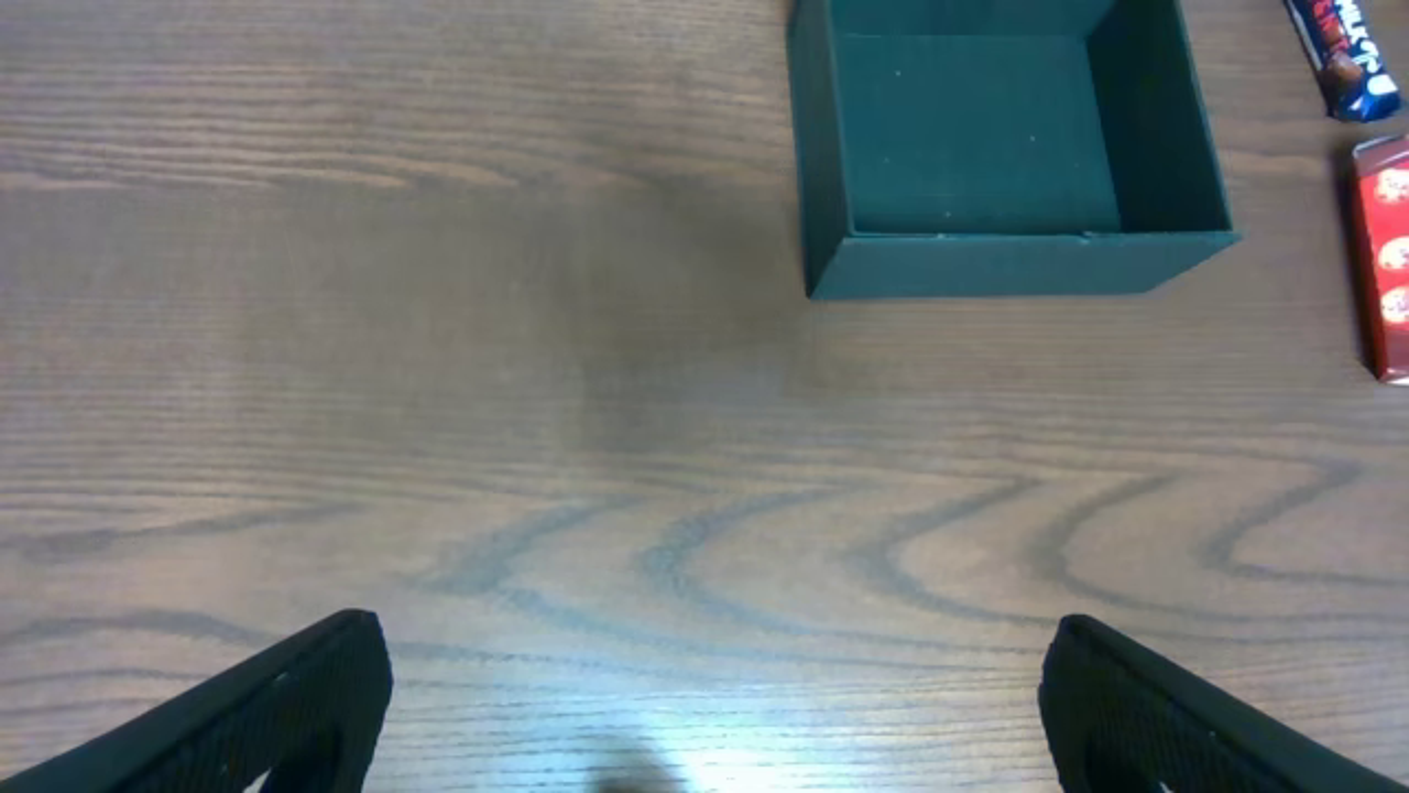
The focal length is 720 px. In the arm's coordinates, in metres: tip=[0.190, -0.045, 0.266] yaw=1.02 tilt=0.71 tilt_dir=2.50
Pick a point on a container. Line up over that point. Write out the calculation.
Container: at (1000, 109)
Going straight down, the gripper lands at: (661, 597)
Error right in the image ~ 0.203 m
Error up in the image ~ 0.294 m
Image right, in the arm's axes = (cos(yaw), sin(yaw)) = (cos(1.02), sin(1.02)) = (0.523, 0.852)
Image up, in the arm's axes = (-sin(yaw), cos(yaw)) = (-0.852, 0.523)
Move = error right * image right + error up * image up = 0.203 * (0.523, 0.852) + 0.294 * (-0.852, 0.523) = (-0.144, 0.327) m
New position = tip + move = (0.190, -0.045) + (-0.144, 0.327) = (0.046, 0.282) m
Length of the move = sqrt((-0.144)**2 + 0.327**2) = 0.357 m
Lined up before the move (within 0.02 m)? 0.357 >= 0.02, so no
